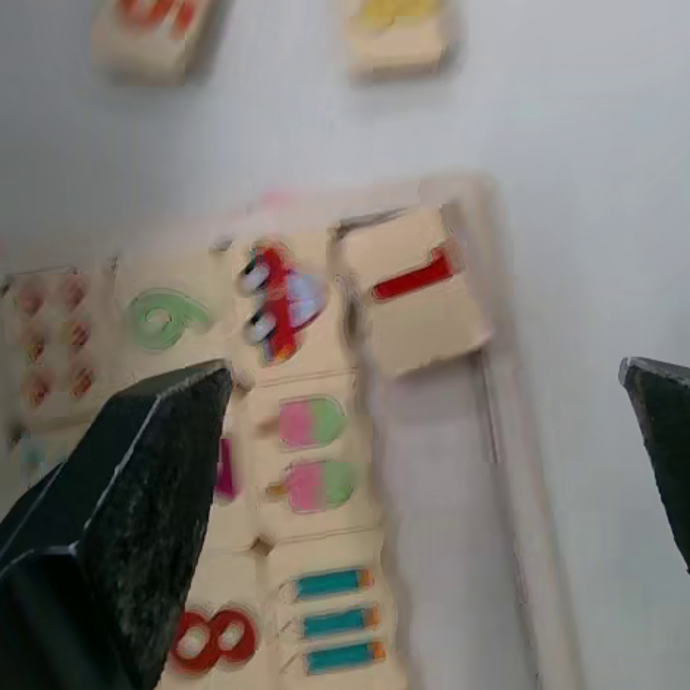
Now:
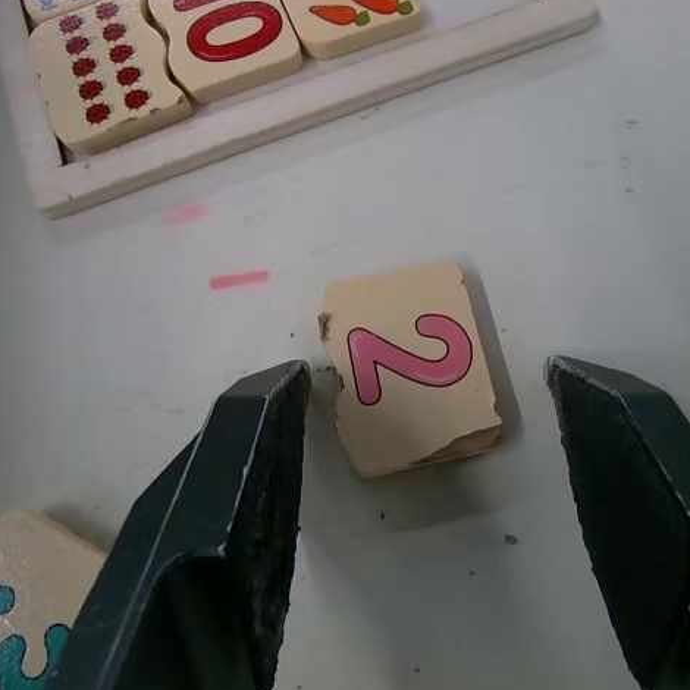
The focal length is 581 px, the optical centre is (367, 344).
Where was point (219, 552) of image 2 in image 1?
on the gripper
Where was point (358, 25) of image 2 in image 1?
out of view
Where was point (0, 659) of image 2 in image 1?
out of view
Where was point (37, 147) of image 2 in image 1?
out of view
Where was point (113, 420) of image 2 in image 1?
out of view
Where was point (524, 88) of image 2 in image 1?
out of view
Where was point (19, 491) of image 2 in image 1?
out of view
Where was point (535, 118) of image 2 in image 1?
out of view
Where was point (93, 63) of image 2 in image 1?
out of view
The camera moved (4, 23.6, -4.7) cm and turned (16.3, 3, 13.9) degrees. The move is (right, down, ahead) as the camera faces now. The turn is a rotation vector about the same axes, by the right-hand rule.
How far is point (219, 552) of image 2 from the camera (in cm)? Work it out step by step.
Match in image 1: it moves with the camera, so can't triangulate
Depth by eye ≈ 6.0 cm
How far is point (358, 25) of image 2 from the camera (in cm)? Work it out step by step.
Match in image 1: out of view, so can't triangulate
Depth by eye ≈ 12.7 cm
